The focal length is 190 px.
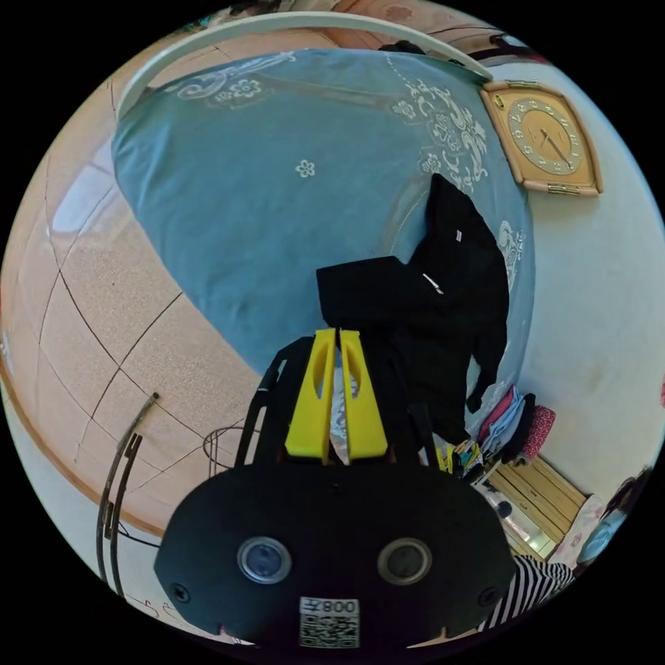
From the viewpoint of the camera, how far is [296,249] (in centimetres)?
26.0

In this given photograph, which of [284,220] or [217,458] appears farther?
[217,458]

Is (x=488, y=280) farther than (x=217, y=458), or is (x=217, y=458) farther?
(x=217, y=458)

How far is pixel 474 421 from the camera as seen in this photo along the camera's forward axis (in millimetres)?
982

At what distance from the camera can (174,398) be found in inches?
35.30

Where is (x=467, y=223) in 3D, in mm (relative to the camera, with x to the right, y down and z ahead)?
(305, -269, 341)

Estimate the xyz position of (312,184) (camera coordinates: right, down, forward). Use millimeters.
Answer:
(-37, -226, 229)

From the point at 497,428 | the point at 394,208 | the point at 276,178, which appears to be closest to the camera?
the point at 276,178

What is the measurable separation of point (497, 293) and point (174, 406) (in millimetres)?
1662

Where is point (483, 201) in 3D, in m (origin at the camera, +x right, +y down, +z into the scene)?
(0.423, -0.396, 0.371)

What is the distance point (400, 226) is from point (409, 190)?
82 millimetres

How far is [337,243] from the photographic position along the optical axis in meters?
0.28

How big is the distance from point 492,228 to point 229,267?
0.71 m

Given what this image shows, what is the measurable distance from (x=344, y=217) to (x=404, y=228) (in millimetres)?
122

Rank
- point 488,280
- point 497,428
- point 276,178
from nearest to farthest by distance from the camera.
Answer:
point 276,178
point 488,280
point 497,428

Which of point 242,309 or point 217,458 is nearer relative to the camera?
point 242,309

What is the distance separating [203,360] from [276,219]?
954 millimetres

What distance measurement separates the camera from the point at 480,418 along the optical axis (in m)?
1.02

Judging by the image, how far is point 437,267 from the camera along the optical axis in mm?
346

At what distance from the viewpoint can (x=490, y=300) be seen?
43.1cm

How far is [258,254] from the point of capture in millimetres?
243

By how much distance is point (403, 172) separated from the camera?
0.27 m

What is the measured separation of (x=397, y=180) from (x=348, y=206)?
12.3 cm
